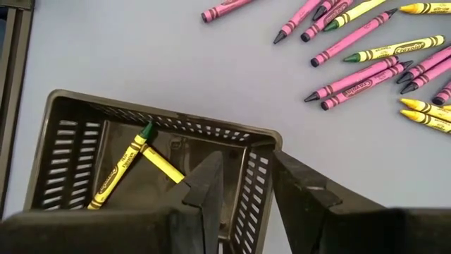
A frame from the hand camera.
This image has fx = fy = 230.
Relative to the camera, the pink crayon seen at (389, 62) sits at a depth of 20.2 centimeters.
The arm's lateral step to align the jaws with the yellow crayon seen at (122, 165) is 9.4 centimeters to the left.
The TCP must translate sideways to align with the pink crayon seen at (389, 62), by 13.6 centimeters to the right.
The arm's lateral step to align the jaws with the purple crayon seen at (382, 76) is 13.0 centimeters to the right.
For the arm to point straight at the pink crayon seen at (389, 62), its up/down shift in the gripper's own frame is 3.7 centimeters up.
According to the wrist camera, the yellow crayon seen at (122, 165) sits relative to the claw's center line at 4.1 centimeters down.
